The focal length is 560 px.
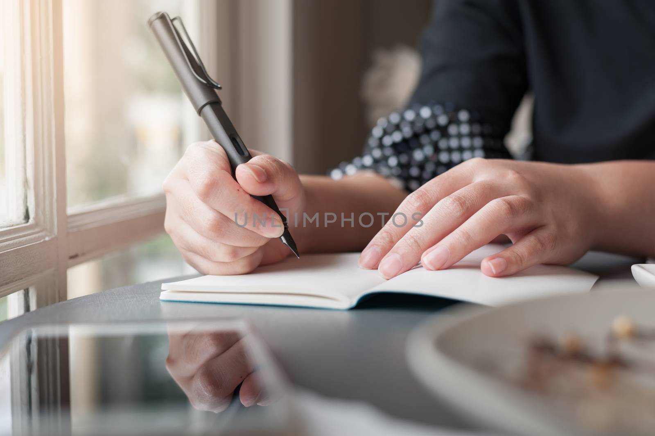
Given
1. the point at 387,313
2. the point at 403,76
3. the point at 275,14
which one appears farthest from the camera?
the point at 403,76

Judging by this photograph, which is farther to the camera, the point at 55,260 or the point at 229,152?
the point at 55,260

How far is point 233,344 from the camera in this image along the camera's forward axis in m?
0.25

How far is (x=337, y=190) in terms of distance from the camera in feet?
1.86

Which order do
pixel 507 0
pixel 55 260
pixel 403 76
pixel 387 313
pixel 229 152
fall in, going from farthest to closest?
pixel 403 76
pixel 507 0
pixel 55 260
pixel 229 152
pixel 387 313

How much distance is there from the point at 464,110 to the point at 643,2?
0.31 m

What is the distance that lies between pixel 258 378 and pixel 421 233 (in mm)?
215

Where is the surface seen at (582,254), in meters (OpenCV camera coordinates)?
(0.20, 0.03, 0.45)

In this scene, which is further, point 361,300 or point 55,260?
point 55,260

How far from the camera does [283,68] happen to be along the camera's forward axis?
1192 millimetres

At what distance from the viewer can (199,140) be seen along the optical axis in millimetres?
1045

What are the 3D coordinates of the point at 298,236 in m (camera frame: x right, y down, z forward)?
(-0.03, 0.02, 0.51)

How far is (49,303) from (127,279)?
260 mm

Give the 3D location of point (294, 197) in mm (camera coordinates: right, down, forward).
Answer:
(-26, -16, 448)

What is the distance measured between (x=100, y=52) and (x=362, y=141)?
1.12 meters

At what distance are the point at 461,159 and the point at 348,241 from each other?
0.24m

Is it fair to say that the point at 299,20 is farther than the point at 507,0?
Yes

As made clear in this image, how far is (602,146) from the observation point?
757 millimetres

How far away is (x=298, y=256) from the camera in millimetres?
421

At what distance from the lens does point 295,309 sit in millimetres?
338

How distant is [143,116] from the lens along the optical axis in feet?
2.76

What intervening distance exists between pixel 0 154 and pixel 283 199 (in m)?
0.23

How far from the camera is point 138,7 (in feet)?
2.68
